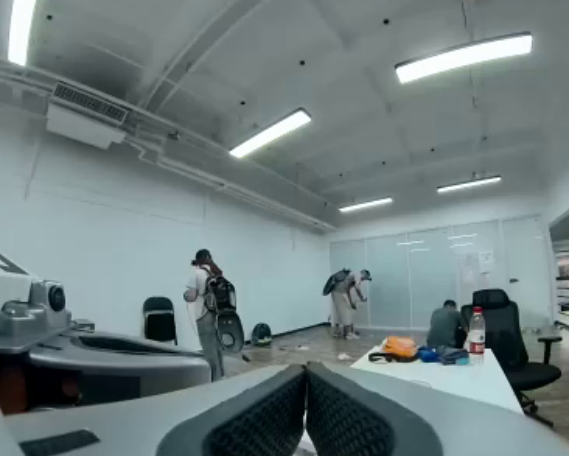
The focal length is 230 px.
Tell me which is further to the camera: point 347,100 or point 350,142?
point 350,142

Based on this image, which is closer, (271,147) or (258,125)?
(258,125)

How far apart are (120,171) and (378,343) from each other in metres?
5.330

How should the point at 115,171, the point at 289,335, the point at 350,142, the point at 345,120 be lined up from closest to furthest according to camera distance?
1. the point at 115,171
2. the point at 345,120
3. the point at 350,142
4. the point at 289,335

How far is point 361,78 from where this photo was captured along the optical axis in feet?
9.346

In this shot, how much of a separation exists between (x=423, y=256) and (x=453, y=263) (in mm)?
718

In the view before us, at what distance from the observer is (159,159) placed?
3180mm

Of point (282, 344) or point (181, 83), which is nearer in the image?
point (181, 83)

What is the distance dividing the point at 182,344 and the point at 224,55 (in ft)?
13.589

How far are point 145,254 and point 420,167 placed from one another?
17.993 feet

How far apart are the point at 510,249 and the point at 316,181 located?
4.854m

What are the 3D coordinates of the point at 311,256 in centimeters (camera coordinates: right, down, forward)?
(72.1, 74.6, 619.9)

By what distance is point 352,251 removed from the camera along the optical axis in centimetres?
626.1

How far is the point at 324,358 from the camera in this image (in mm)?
3335

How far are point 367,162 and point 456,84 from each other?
100.84 inches

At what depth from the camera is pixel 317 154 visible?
4863 mm

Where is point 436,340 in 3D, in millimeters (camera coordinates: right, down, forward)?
(2039, 1498, 2576)

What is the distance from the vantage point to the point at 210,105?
11.070ft

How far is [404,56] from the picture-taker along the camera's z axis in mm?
2398

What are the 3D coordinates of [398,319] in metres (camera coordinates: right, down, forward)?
(2.745, 2.200, 4.992)

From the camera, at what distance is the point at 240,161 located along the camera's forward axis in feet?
14.546

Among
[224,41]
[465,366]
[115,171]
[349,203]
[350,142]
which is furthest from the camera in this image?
[349,203]

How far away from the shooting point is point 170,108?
3.320 m
